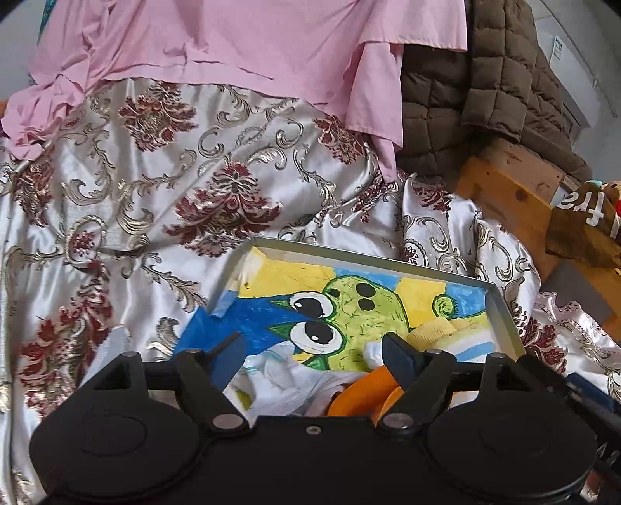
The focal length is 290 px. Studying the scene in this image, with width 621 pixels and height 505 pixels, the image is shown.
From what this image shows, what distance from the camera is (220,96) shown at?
46.7 cm

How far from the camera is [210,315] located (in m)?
0.262

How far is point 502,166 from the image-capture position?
500 millimetres

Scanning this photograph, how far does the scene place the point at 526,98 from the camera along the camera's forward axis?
39.8cm

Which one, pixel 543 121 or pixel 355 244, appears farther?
pixel 543 121

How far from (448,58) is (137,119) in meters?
0.666

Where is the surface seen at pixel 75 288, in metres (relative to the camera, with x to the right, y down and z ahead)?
(-0.268, 0.023, 0.245)

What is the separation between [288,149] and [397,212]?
0.797ft

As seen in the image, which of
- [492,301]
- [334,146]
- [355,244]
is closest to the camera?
[492,301]

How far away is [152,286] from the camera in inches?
11.67

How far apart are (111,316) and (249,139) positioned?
0.330 meters

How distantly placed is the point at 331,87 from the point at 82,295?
760mm

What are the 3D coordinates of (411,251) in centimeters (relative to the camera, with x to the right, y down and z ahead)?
(14.6, -2.4, 42.1)

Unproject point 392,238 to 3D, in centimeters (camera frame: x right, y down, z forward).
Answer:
(13.9, -5.2, 50.4)

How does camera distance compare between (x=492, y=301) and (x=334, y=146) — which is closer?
(x=492, y=301)

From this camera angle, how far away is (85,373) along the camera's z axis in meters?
0.172

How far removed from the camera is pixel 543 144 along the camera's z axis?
484 millimetres

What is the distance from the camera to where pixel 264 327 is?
301 millimetres

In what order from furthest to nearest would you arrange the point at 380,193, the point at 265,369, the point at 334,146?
1. the point at 380,193
2. the point at 334,146
3. the point at 265,369

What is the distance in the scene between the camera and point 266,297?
13.13 inches

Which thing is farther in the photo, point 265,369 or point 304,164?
point 304,164

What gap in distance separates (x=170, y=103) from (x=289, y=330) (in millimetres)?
456

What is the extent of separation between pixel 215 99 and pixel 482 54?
579mm
